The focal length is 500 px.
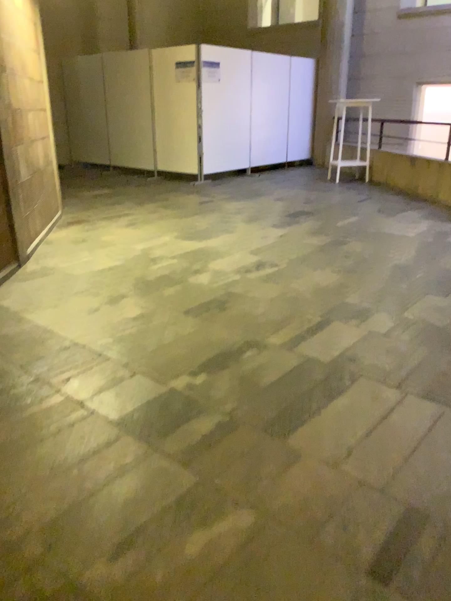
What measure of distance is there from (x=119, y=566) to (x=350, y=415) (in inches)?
38.2

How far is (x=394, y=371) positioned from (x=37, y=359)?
158 cm

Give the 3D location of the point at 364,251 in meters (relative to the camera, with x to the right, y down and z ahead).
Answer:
(1.10, -0.34, 3.92)

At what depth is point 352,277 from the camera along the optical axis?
11.0 feet

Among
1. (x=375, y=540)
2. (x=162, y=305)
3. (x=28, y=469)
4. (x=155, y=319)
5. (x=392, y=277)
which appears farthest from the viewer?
(x=392, y=277)

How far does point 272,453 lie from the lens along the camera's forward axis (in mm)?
1641

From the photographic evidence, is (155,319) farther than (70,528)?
Yes

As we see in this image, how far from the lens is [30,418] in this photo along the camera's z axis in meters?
1.82

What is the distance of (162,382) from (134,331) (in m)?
0.53

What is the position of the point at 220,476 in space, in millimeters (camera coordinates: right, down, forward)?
(-11, 563, 1535)

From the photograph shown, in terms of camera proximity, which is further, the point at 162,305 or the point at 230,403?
the point at 162,305

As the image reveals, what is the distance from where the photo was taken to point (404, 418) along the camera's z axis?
1823mm

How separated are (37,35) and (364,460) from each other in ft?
15.4

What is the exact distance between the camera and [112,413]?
1.85 m

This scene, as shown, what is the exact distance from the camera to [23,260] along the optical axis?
11.6 ft

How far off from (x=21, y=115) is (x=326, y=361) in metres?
2.96

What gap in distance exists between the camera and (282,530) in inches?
52.7

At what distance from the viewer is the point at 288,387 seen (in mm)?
2027

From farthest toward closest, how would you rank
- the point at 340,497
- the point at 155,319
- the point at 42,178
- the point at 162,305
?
the point at 42,178
the point at 162,305
the point at 155,319
the point at 340,497

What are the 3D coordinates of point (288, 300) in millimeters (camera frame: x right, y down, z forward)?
(378, 39, 2926)

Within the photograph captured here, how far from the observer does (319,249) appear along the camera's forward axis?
156 inches

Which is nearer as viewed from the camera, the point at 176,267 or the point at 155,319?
the point at 155,319

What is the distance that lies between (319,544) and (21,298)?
89.5 inches
